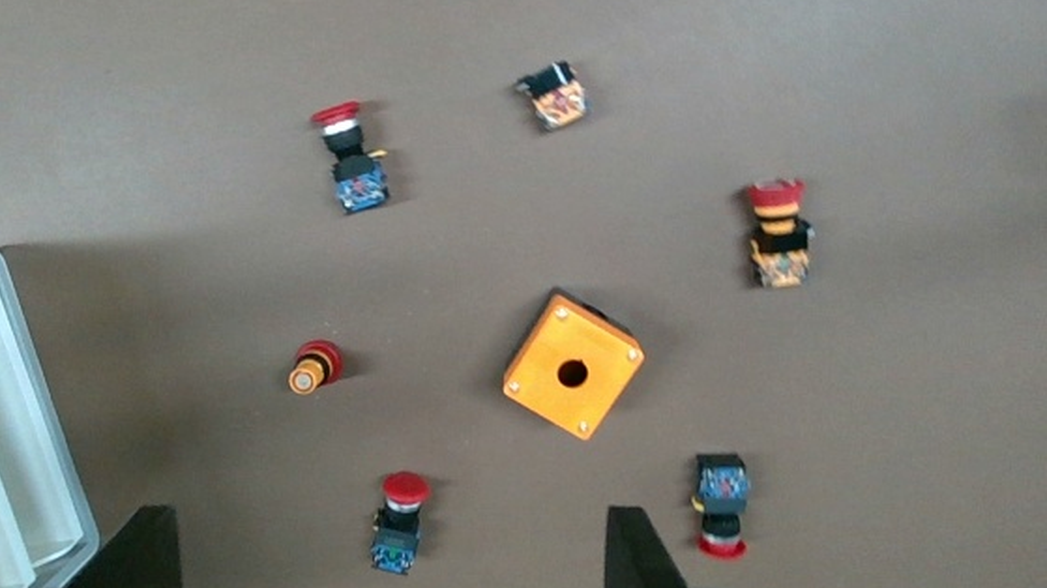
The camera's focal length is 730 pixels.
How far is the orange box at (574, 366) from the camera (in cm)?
51.9
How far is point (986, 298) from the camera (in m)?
0.537
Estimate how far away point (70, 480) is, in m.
0.630
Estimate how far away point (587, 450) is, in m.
0.591
